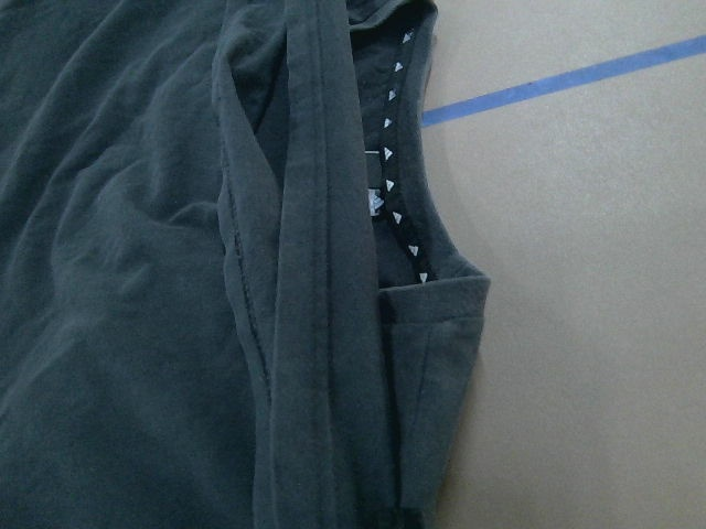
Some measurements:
What distance is point [576, 261] from the camera at? Give it in centimetres. Tell me briefly.
=> The depth is 21.5 centimetres.
What depth would a depth sensor at the camera report for point [562, 370]? Give it in centimetres. Tell me briefly.
=> The camera is 19.9 centimetres from point [562, 370].
does the camera sit more than 30 centimetres from point [590, 429]
=> No
Say whether point [91, 399] is located less than 39 centimetres from the camera that shot this.
=> Yes
How far away from the viewer does point [102, 277] sit? Give it in centimetres. Tell me briefly.
=> Maybe 26.8 centimetres.
How far away from the viewer does point [232, 103] sit? Give it in centimetres. Tell me briefly.
=> Roughly 27.8 centimetres.
what's the real distance point [91, 399] to point [216, 278]
Give it in centimetres. Tell me briefly.
=> Roughly 7.7 centimetres.
